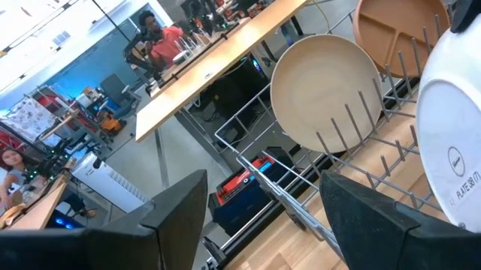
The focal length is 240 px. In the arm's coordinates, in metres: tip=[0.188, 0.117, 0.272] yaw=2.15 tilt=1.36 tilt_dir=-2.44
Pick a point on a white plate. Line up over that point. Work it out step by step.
White plate: pixel (455, 150)
Spot straight below the gripper: below the image
Error right in the image ≈ 0.116 m
Error up in the image ≈ 0.071 m
Image right, in the arm's axes = (cos(yaw), sin(yaw)) = (cos(2.15), sin(2.15)) = (-0.547, 0.837)
Image up, in the arm's axes = (-sin(yaw), cos(yaw)) = (-0.837, -0.547)
Move = error right * image right + error up * image up = 0.116 * (-0.547, 0.837) + 0.071 * (-0.837, -0.547) = (-0.123, 0.058) m
Target = tip + move = (0.188, 0.117) + (-0.123, 0.058) = (0.065, 0.175) m
Length of the move = sqrt((-0.123)^2 + 0.058^2) = 0.136 m
Lined up before moving (within 0.02 m)? 0.136 >= 0.02, so no
